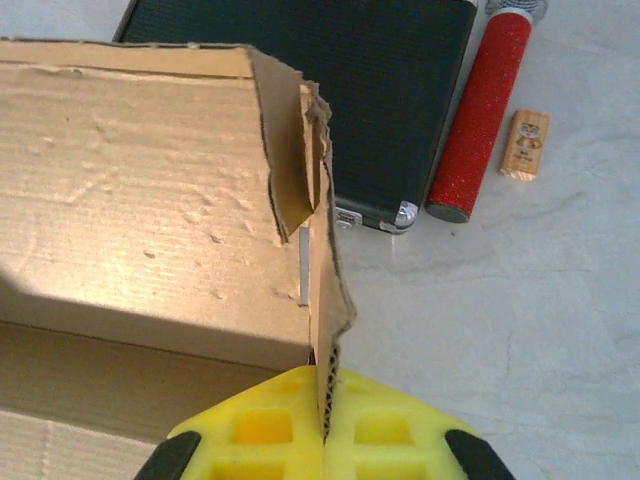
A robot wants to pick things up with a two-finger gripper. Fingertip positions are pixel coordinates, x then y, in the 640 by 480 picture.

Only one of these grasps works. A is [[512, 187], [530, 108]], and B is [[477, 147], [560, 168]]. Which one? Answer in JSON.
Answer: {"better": "A", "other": "blocked"}

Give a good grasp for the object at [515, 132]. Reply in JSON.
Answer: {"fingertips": [[504, 187], [534, 106]]}

